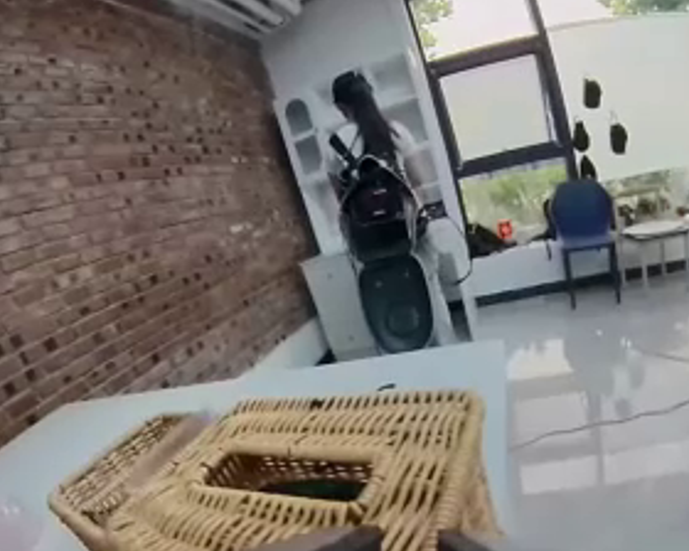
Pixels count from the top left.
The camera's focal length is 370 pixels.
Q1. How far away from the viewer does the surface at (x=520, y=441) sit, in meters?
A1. 1.199

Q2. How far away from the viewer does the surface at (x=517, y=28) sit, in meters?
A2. 2.504

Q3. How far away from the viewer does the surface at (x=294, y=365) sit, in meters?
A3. 2.339

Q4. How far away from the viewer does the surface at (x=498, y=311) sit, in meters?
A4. 2.550

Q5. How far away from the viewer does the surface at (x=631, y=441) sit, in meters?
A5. 0.957

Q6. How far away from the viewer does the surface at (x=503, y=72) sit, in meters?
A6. 2.652

